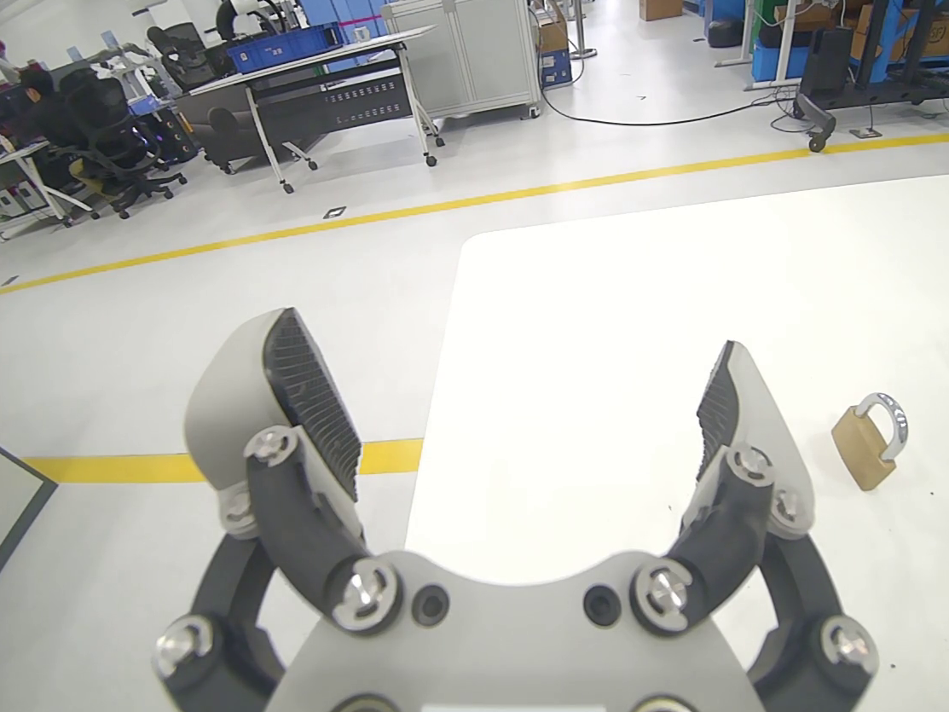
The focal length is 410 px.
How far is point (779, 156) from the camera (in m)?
2.025
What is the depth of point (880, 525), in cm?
23.8
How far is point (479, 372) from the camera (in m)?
0.375
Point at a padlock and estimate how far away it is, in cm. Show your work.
Position in the image: (869, 448)
Edge pixels: (854, 406), (894, 469)
Span in the image = √((894 − 854)² + (469 − 406)²) = 75 px
Actual span ≈ 4.2 cm
Depth = focal length × actual span / span in the image = 410 × 4.2 / 75 = 23.0 cm
